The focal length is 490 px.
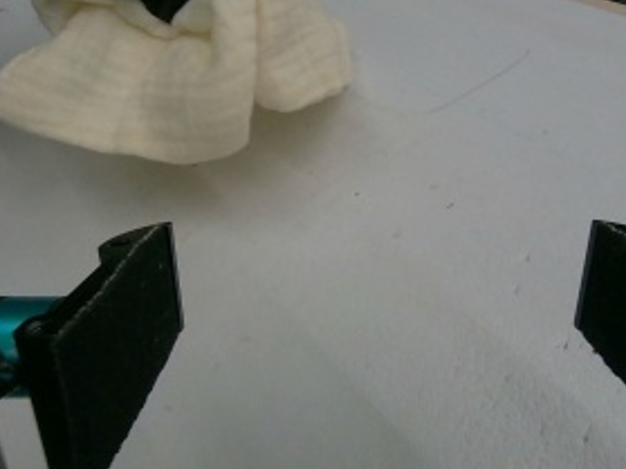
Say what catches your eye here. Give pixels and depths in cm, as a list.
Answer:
- cloth (176,61): 21.5 cm

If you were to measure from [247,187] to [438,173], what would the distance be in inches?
3.75

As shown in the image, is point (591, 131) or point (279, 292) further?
point (591, 131)

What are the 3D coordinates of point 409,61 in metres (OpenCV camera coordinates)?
(0.066, -0.117, 0.327)

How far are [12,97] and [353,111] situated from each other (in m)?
0.171

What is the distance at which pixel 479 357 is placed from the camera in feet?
0.563

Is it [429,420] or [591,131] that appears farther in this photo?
[591,131]

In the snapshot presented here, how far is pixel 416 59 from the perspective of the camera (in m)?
0.328

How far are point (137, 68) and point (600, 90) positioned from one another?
0.268 m

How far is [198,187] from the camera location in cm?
24.1

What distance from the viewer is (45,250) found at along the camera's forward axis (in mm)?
216

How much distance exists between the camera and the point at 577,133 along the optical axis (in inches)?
10.42

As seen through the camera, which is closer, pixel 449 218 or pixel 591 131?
pixel 449 218

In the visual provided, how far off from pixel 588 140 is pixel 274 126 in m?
0.173

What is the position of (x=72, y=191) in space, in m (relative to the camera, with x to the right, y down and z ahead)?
(-0.118, -0.021, 0.242)

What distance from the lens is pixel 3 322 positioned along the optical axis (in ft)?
0.236

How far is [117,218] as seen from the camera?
0.227 m

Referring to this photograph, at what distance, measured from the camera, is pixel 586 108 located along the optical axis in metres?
0.282
